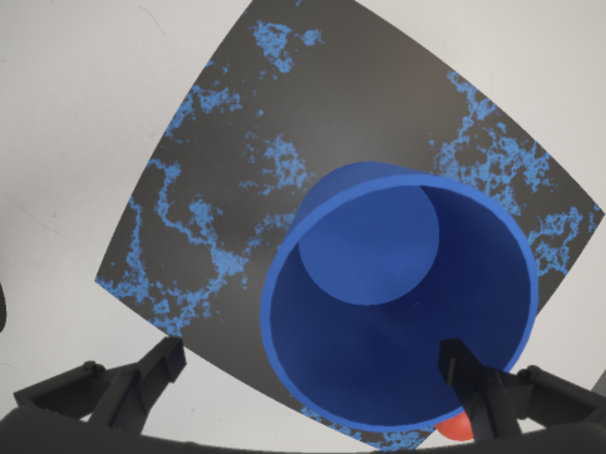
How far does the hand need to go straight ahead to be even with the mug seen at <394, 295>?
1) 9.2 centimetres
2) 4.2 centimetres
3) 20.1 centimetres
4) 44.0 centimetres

1) 9.2 centimetres

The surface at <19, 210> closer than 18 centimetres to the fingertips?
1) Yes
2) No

2) No

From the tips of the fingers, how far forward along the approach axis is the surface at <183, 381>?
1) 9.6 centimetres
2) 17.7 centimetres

1) 9.6 centimetres

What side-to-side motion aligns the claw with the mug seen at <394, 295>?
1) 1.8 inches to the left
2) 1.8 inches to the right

2) 1.8 inches to the right

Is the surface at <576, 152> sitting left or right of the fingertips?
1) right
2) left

1) right

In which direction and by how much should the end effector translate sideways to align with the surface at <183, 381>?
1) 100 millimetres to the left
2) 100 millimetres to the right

1) 100 millimetres to the left

